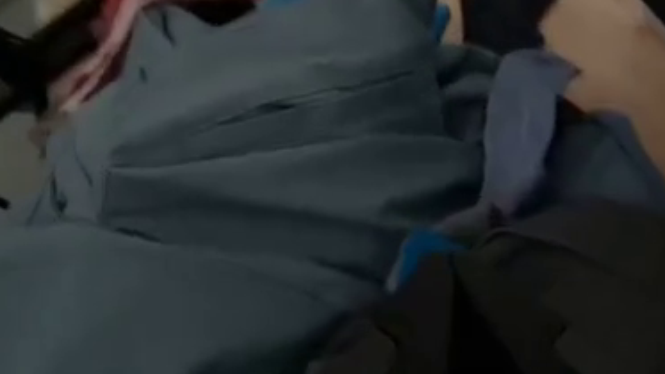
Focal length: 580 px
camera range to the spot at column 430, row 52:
33cm
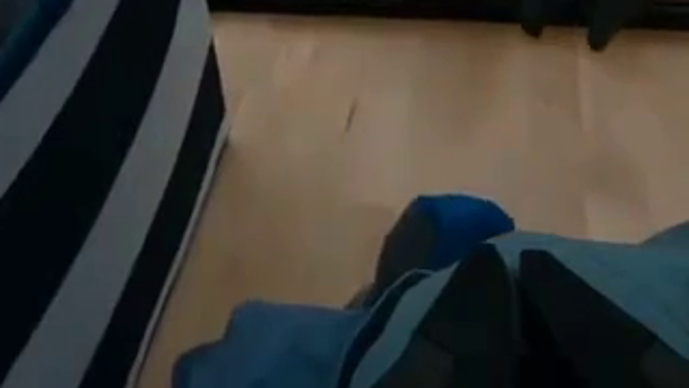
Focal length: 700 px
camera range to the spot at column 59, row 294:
29cm
